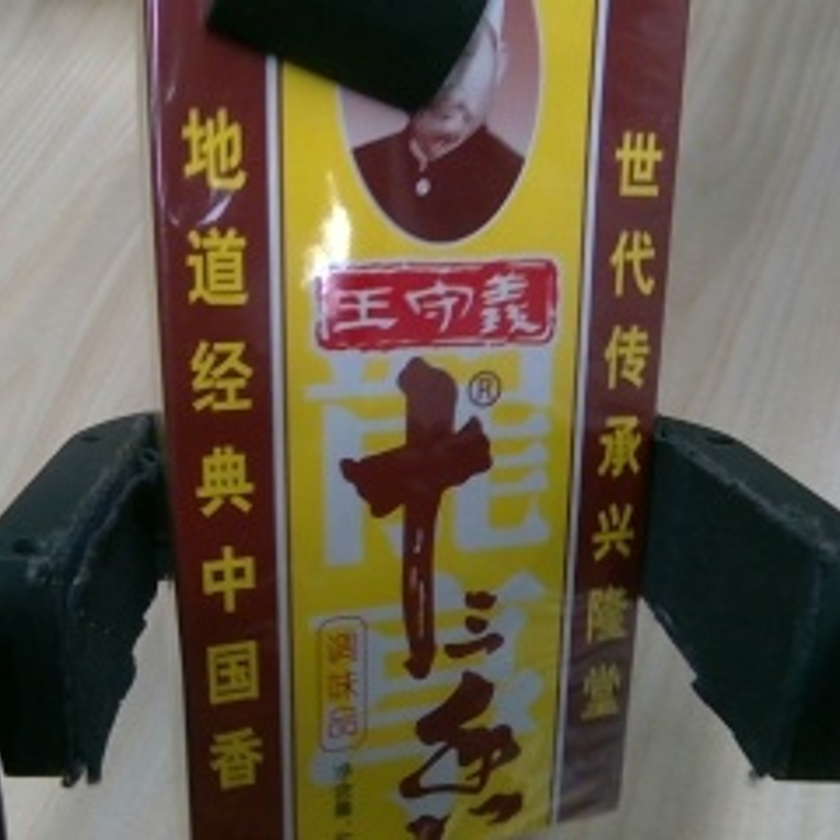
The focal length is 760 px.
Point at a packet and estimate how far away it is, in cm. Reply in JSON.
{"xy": [414, 260], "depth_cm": 7.7}
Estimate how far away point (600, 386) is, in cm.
8.5
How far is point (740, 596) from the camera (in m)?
0.075
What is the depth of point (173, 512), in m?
0.078
